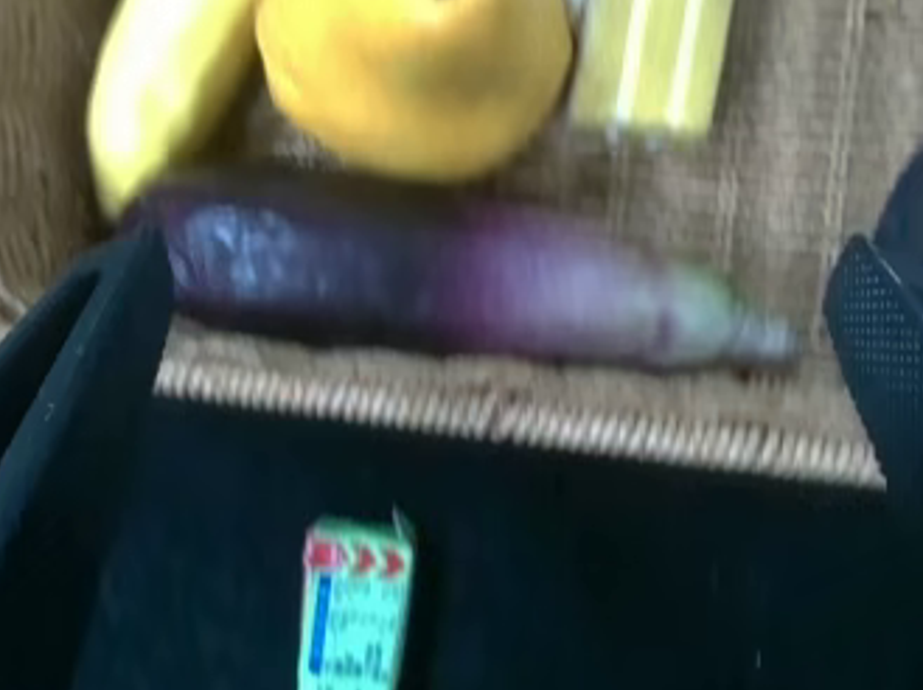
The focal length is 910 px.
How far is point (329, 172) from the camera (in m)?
0.22
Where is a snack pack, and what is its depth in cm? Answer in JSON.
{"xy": [349, 646], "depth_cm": 24.9}
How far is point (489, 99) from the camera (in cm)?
19.1
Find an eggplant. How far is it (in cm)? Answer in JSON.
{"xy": [439, 273], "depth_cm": 21.1}
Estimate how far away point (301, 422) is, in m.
0.27
